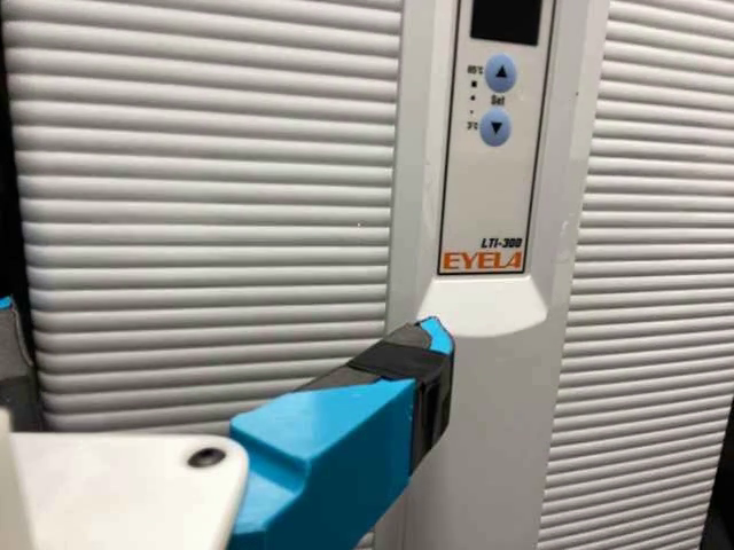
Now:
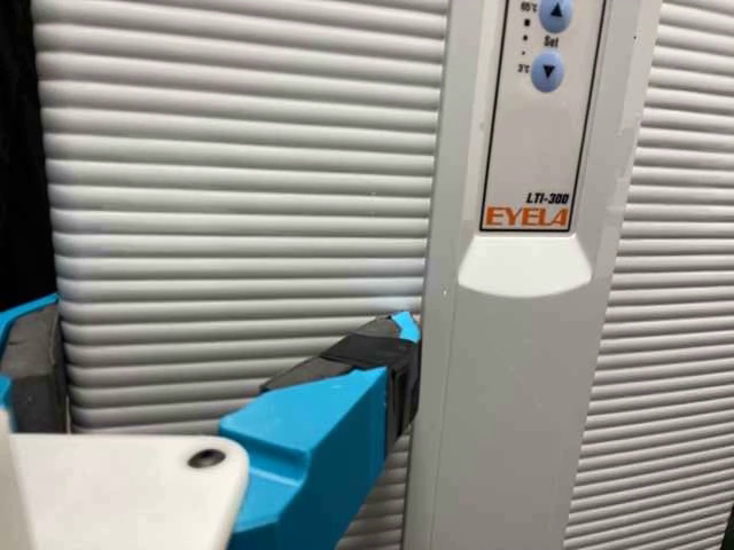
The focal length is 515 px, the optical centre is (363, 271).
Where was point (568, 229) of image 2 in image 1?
[522, 271]
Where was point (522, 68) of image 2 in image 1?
[471, 125]
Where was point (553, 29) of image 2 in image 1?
[499, 89]
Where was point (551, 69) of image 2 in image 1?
[498, 125]
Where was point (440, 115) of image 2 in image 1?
[395, 170]
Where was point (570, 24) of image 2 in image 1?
[515, 84]
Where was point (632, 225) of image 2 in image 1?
[585, 265]
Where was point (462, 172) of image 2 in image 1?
[418, 222]
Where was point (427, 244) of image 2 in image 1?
[387, 288]
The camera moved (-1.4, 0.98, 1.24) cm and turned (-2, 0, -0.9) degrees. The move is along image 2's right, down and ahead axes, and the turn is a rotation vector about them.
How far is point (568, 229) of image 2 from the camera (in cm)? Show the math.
In image 1: (522, 271)
Lens distortion: small
With the camera's turn undone = (522, 271) rotated by (2, 0, 0.9) degrees = (522, 256)
Disparity in x = 522 − 568 = -46 px
Pixels from centre = 522 − 363 = 159 px
Depth = (focal length × move right − pixels from centre × move ahead) / disparity = (515 × (-1.4) − 159 × 1.24) / (-46) = (-721 − 197.16) / (-46) = -918.16 / (-46) = 20.0 cm
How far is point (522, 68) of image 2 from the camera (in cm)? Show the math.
In image 1: (471, 125)
Lens distortion: small
With the camera's turn undone = (471, 125) rotated by (2, 0, 0.9) degrees = (475, 107)
Disparity in x = 475 − 522 = -47 px
Pixels from centre = 475 − 363 = 112 px
Depth = (focal length × move right − pixels from centre × move ahead) / disparity = (515 × (-1.4) − 112 × 1.24) / (-47) = (-721 − 138.88) / (-47) = -859.88 / (-47) = 18.3 cm
